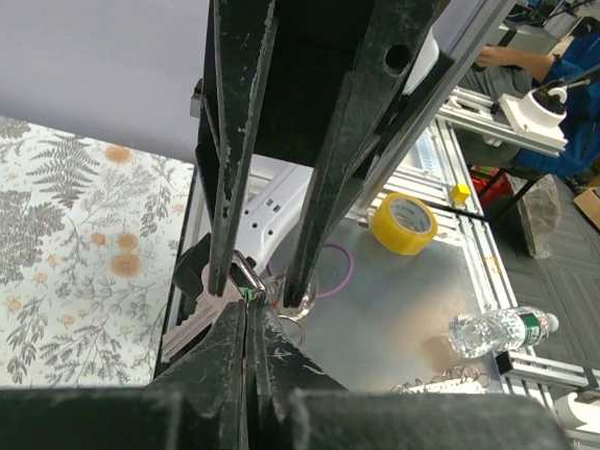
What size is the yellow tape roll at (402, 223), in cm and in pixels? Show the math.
True size ≈ 10.0 cm
Edge pixels: (382, 203), (424, 245)
Apparent size = √((424 − 382)² + (245 − 203)²) = 59 px
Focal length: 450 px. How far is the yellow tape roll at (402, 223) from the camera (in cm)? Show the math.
Depth = focal length × true size / apparent size = 450 × 10.0 / 59 = 76.3 cm
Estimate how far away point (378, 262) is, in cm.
74.8
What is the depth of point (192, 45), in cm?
62.4
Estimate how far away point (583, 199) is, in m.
2.78
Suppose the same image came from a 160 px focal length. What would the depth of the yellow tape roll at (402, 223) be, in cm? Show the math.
Depth = focal length × true size / apparent size = 160 × 10.0 / 59 = 27.1 cm
